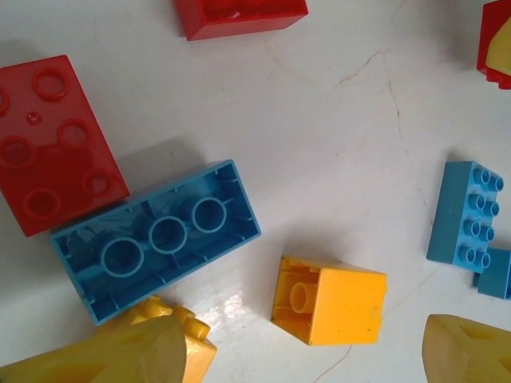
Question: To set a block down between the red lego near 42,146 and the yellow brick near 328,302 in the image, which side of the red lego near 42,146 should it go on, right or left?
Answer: right

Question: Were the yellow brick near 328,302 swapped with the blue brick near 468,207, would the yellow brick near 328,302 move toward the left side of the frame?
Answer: no

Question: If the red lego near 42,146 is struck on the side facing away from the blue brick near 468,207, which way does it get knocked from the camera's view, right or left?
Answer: right

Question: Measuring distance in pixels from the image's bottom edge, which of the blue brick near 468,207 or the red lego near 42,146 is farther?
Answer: the red lego

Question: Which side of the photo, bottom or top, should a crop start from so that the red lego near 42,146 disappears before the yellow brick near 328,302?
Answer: top

